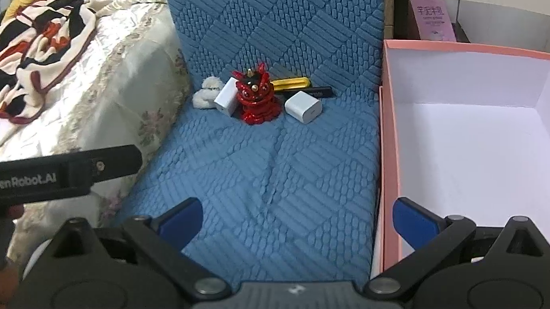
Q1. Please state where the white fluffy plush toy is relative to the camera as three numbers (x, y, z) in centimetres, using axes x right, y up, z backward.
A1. [-15.8, 6.2, -48.3]

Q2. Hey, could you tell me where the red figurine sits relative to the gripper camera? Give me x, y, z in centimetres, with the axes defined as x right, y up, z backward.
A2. [-5.8, 4.0, -45.6]

